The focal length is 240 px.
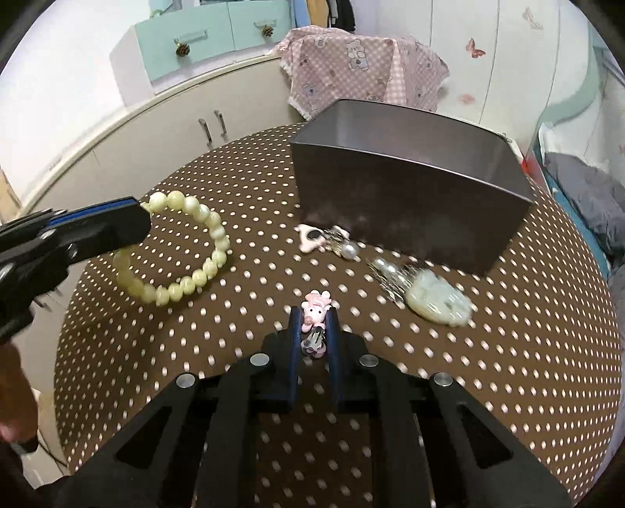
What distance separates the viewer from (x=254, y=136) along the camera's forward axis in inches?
10.99

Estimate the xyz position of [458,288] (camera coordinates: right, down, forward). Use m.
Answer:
(0.091, 0.021, 0.129)

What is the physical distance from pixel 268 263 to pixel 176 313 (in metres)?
0.070

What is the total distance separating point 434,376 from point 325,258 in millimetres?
100

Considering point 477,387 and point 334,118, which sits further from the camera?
point 334,118

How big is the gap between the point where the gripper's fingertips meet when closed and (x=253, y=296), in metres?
0.039

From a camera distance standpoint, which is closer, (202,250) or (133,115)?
(202,250)

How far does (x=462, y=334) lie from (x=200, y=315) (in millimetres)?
153

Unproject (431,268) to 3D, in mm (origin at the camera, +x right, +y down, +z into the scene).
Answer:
(76, 8, 140)

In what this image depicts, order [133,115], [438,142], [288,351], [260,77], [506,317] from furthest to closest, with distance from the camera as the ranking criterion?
[260,77] → [133,115] → [438,142] → [506,317] → [288,351]

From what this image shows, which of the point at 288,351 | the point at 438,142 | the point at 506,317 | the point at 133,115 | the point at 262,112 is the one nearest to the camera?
the point at 288,351

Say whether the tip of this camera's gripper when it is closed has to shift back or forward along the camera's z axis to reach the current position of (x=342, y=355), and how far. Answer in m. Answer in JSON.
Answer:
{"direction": "back", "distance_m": 0.046}

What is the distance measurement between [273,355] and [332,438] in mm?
54

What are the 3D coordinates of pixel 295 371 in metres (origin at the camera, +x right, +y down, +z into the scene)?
(-0.005, 0.040, 0.076)

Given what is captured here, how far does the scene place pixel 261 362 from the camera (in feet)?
0.248

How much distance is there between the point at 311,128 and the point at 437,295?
125mm

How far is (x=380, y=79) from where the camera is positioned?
26.37 inches

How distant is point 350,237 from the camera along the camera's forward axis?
0.160 m

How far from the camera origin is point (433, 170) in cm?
9.9

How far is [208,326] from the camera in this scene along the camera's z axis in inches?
5.05

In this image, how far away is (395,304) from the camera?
12.8 cm

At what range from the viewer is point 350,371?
2.93 inches

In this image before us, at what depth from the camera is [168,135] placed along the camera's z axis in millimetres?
559

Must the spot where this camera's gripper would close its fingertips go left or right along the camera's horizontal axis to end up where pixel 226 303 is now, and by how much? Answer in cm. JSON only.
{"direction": "left", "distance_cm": 5.2}

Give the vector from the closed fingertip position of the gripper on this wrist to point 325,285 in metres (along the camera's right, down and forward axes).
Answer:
(0.007, -0.019, 0.010)

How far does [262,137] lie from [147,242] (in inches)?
7.32

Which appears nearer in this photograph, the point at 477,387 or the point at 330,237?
the point at 477,387
